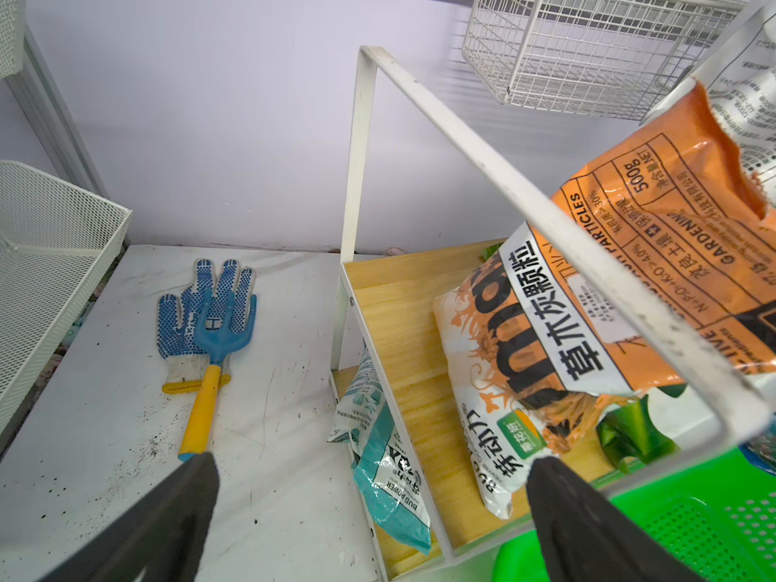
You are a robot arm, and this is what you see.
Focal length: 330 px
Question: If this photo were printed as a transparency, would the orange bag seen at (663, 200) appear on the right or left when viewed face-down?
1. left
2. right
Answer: 1.

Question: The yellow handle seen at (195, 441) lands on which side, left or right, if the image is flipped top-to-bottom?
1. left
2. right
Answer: 1.

